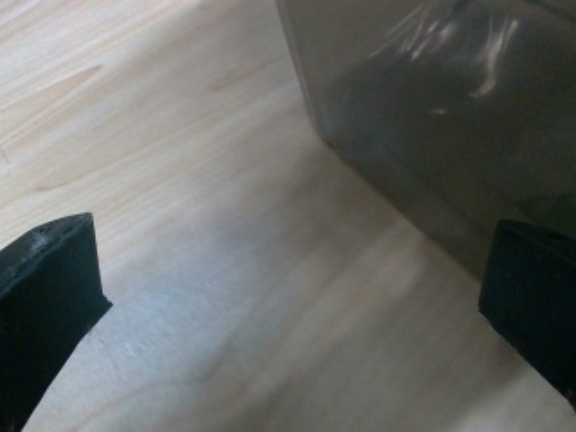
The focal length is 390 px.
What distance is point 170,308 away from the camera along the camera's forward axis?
139 mm

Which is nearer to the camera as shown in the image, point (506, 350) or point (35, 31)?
point (506, 350)

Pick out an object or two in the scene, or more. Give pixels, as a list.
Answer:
- box wall [456,116]

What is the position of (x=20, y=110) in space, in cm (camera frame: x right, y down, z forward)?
(-13.3, -5.3, 18.3)

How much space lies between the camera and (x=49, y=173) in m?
0.17

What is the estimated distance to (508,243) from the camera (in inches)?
3.39

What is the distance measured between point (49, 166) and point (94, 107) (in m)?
0.04

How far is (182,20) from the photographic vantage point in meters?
0.21

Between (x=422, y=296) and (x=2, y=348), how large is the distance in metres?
0.12

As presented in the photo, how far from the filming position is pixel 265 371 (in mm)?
130

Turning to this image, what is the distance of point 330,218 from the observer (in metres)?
0.15

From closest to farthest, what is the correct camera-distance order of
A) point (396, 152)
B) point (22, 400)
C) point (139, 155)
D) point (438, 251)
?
point (22, 400) → point (396, 152) → point (438, 251) → point (139, 155)

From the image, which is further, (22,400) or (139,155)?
(139,155)

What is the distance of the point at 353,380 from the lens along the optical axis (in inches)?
5.05

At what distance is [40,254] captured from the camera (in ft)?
0.22

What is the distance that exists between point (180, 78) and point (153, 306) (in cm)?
11.3

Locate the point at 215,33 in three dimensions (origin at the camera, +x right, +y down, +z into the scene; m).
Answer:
(-0.039, -0.096, 0.202)

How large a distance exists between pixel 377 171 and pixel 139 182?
98mm
